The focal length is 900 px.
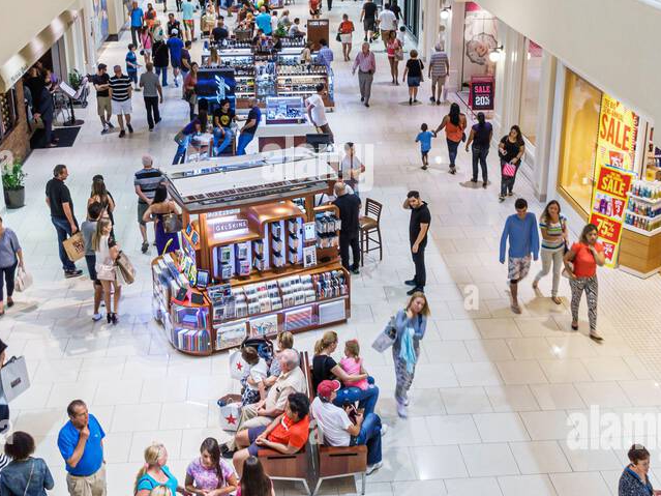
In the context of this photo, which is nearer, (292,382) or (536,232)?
(292,382)

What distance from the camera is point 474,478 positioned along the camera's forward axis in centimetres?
844

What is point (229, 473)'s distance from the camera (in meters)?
7.22

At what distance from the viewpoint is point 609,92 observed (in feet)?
29.9

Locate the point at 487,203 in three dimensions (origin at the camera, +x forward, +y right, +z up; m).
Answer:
(15.52, 2.72, 0.78)

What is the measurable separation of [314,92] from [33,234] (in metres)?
7.68

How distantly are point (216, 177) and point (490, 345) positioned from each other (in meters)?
4.00

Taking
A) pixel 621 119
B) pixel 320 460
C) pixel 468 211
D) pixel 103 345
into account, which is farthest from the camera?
pixel 468 211

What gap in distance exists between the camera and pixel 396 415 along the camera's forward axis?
30.8 feet

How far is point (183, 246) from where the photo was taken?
36.6ft

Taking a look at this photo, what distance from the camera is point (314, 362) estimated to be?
8691mm

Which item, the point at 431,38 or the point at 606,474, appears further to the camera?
the point at 431,38

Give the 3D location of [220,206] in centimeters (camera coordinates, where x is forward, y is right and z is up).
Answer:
(1073, -132, 50)

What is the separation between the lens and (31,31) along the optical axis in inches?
476

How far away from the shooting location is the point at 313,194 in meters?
11.2

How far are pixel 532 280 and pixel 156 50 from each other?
13398mm

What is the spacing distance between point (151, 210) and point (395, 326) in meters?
4.16

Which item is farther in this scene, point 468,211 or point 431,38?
point 431,38

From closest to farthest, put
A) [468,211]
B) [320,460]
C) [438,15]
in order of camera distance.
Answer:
[320,460] < [468,211] < [438,15]

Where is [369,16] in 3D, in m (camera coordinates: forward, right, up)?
(28.59, 1.26, 7.47)

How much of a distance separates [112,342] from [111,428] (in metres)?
1.90

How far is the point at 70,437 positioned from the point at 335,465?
239cm

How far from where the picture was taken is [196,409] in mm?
9438
